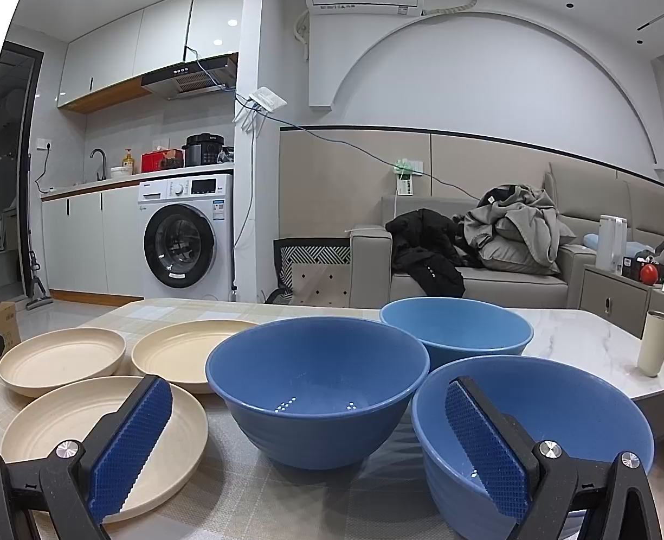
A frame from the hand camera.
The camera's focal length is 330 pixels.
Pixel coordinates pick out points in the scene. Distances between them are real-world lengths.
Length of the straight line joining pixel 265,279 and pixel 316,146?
roughly 3.4 ft

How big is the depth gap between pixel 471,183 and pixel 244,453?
It's 6.6 ft farther away.

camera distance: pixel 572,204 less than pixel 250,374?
No

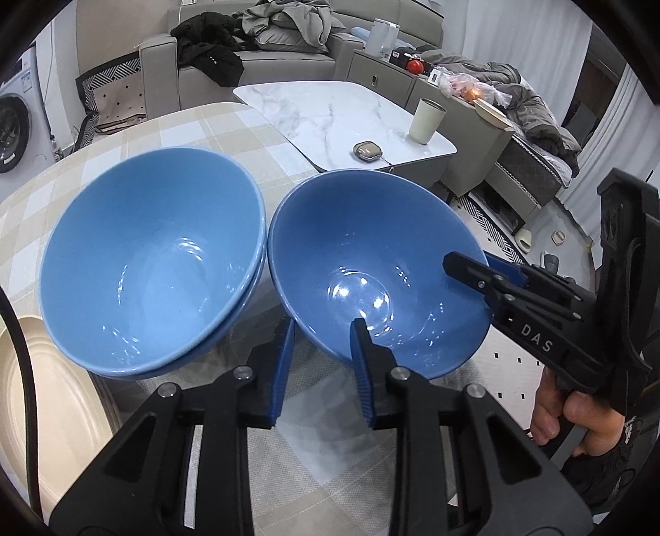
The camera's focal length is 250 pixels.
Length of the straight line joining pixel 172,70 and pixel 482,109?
roughly 6.4 ft

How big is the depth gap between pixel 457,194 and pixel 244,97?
It's 2.3 ft farther away.

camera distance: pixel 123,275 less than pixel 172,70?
Yes

